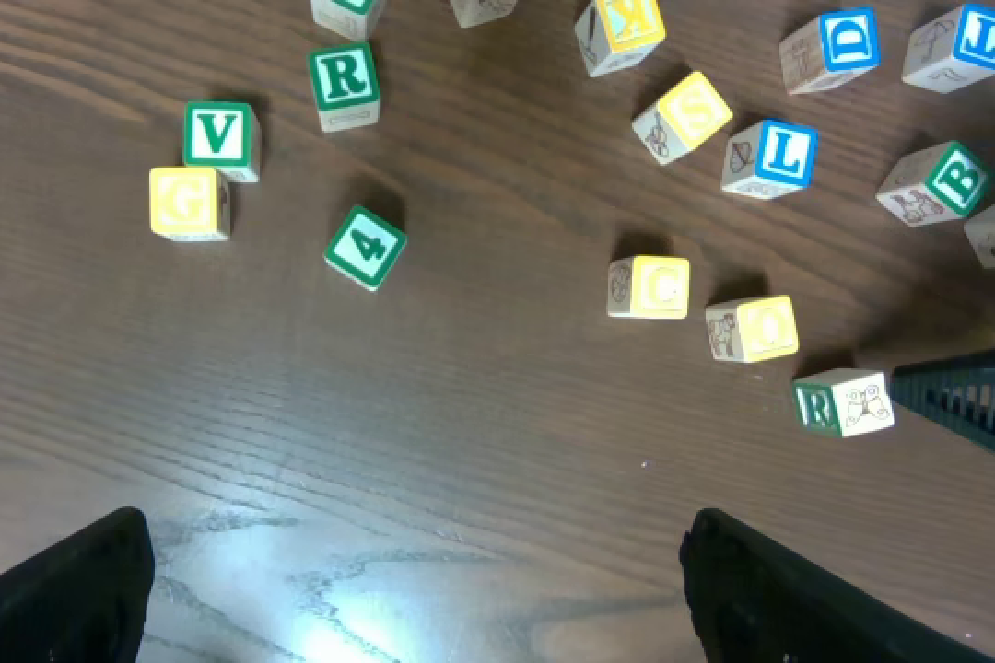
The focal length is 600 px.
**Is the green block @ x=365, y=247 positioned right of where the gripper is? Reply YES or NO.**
NO

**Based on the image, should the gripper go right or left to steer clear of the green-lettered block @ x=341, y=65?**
Right

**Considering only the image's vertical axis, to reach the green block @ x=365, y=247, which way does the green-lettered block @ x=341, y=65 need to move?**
Down

